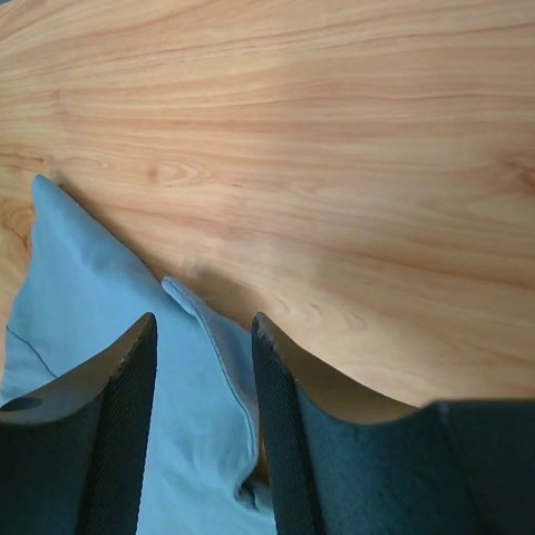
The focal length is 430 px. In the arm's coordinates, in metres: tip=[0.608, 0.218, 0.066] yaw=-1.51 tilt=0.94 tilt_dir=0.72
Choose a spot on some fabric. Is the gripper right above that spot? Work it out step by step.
Fabric: at (87, 289)
Spot straight below the gripper: (267, 301)
Error right in the picture ≈ -0.111 m
Error up in the picture ≈ -0.009 m (measured in the arm's xy plane; from this camera angle, the point appears above the landing spot)
Picture right, in the arm's axes = (cos(yaw), sin(yaw)) = (cos(-1.51), sin(-1.51)) = (0.061, -0.998)
Picture up, in the arm's axes = (-sin(yaw), cos(yaw)) = (0.998, 0.061)
Move = error right * picture right + error up * picture up = -0.111 * (0.061, -0.998) + (-0.009) * (0.998, 0.061) = (-0.016, 0.110) m
Goal = tip + move = (0.608, 0.218) + (-0.016, 0.110) = (0.592, 0.328) m
Length of the move = sqrt((-0.016)^2 + 0.110^2) = 0.111 m
Lined up (within 0.02 m)? 0.111 >= 0.02, so no
